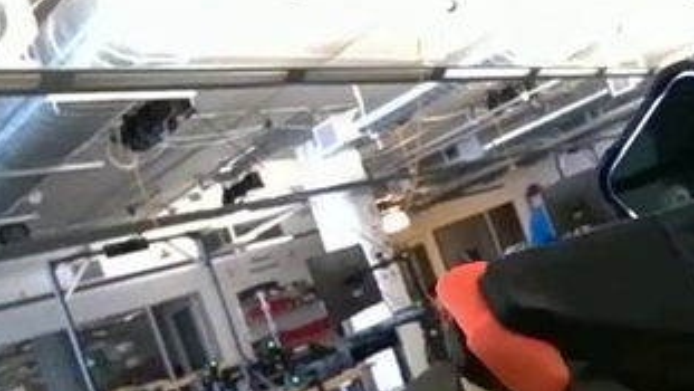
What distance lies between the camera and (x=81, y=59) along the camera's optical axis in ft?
11.74

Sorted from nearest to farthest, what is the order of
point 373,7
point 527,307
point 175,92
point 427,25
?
point 527,307 < point 175,92 < point 373,7 < point 427,25

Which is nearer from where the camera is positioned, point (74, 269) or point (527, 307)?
point (527, 307)

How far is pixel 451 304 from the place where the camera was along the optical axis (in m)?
0.12

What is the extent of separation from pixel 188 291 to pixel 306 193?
1.15m

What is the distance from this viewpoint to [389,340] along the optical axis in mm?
4411

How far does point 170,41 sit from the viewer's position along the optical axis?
382.1 cm

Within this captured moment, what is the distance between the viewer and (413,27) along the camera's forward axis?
5.08 meters

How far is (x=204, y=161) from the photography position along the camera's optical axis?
5654 millimetres

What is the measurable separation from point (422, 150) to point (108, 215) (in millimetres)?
2447

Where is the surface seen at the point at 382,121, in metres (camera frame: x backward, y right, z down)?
(-5.826, 0.298, -0.573)

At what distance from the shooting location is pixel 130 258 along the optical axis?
546.8cm

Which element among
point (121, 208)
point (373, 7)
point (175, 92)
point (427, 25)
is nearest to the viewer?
point (175, 92)

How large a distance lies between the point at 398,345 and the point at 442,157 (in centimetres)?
196.9

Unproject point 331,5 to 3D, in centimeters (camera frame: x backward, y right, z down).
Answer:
(-431.8, -7.0, -107.3)

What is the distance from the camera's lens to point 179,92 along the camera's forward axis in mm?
4080

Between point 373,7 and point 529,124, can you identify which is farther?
point 529,124

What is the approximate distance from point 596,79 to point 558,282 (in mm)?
6202

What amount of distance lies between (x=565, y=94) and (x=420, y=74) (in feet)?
4.78

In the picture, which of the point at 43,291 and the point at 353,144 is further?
the point at 353,144

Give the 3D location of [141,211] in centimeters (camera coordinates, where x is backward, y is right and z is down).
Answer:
(-574.2, -151.9, 13.3)

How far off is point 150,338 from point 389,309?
1875 millimetres

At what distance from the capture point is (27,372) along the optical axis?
5107mm
